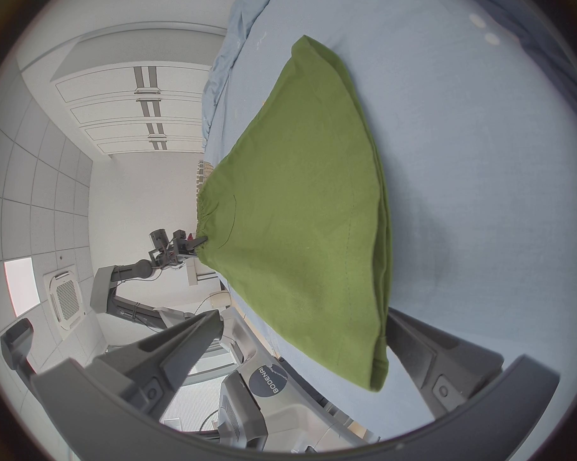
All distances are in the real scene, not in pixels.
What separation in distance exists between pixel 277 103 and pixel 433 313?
213 millimetres

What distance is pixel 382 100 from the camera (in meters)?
0.084

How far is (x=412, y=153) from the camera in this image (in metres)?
0.076

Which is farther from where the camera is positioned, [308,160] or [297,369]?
[297,369]

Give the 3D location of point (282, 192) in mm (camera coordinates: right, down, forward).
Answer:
(-6, -39, 163)

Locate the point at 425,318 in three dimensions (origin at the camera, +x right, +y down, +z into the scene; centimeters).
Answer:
(8.2, 5.3, 7.2)

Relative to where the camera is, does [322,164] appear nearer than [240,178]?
Yes

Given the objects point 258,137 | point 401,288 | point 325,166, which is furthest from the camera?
point 258,137

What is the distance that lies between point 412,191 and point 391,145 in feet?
0.108

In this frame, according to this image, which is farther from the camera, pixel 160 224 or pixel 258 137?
pixel 160 224

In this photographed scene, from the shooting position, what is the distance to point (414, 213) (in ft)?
0.262

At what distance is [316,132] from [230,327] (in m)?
0.569

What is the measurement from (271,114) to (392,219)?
156 mm

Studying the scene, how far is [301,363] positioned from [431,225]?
231mm

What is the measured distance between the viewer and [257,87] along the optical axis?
0.259m

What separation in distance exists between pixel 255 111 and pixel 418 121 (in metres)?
0.291

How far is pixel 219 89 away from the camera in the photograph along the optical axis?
0.614 metres

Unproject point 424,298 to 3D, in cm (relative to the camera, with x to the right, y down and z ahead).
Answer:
(8.0, 4.0, 7.4)

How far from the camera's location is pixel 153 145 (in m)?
1.706

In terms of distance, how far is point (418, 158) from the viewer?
2.89 inches

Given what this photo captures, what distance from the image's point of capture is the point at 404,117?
0.075 meters

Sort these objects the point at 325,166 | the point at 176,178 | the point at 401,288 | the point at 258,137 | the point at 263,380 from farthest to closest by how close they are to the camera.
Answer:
1. the point at 176,178
2. the point at 263,380
3. the point at 258,137
4. the point at 325,166
5. the point at 401,288

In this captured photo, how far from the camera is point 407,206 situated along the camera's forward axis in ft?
0.272
